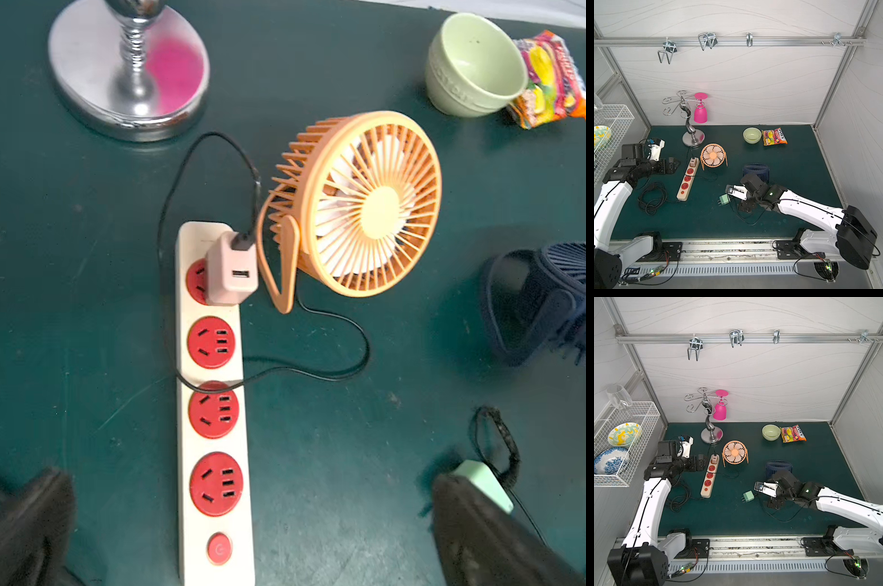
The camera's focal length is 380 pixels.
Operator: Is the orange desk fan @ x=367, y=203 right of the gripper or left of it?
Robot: Right
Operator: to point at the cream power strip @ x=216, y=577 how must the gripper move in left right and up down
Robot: 2.3 cm to the left, 17.3 cm down
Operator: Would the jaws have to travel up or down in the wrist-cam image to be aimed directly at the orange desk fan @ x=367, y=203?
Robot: Up
